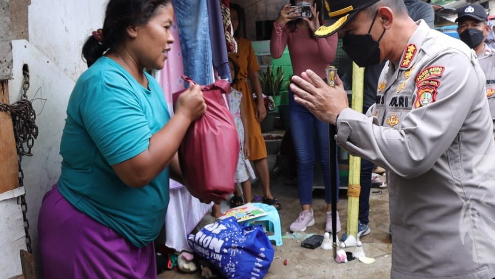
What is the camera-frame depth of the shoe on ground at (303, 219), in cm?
430.1
